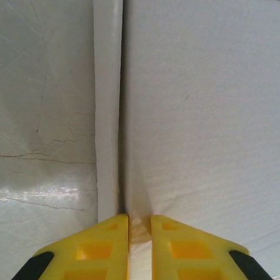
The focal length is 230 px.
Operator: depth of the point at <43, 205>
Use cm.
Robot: roughly 10.8 centimetres
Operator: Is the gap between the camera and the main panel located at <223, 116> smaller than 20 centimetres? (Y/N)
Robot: Y
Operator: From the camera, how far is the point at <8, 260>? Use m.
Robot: roughly 0.109 metres
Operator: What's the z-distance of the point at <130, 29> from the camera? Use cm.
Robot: roughly 9.4 centimetres
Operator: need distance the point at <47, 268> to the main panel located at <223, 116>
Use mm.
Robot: roughly 111 millimetres
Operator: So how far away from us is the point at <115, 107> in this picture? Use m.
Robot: roughly 0.100 metres
